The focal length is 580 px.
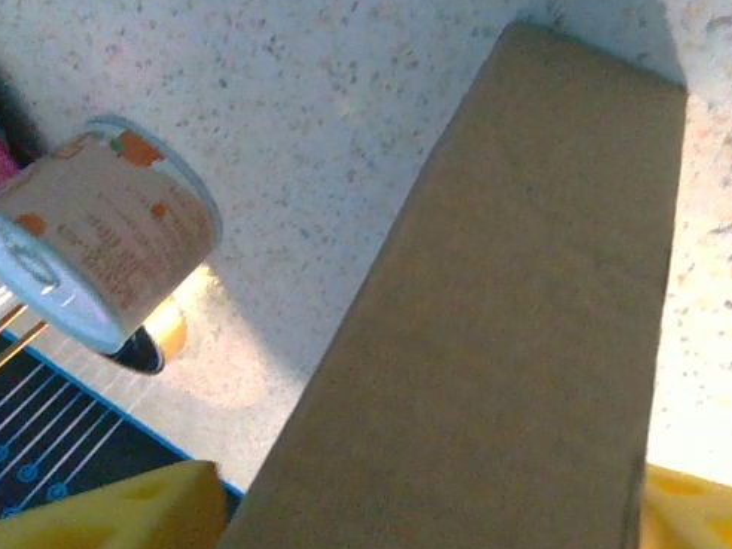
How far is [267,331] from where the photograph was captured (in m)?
0.307

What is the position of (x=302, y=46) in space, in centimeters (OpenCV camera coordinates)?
(-1.8, -6.5, 16.6)

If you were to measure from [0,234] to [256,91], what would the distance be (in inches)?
4.18

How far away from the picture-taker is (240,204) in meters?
0.237

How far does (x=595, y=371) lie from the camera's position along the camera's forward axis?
7.4cm

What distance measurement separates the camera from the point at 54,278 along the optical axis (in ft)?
0.725

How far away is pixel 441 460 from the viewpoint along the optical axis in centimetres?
6.5

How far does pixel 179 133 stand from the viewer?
8.85 inches

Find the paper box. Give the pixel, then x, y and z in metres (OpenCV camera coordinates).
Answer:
(515, 359), at (0.019, 0.011, 0.073)

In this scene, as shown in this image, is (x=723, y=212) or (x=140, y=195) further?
(x=140, y=195)

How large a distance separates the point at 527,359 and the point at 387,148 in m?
0.114

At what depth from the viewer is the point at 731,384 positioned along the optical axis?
170 mm

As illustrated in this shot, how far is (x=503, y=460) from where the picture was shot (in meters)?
0.065

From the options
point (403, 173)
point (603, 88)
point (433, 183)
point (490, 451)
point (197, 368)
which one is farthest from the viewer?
point (197, 368)

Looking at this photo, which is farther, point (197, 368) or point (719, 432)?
point (197, 368)

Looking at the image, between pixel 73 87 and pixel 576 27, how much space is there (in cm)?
20.0

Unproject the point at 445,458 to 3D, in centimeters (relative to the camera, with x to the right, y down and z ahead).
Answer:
(0.9, 2.1, 6.5)

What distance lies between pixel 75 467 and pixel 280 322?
18.86 inches
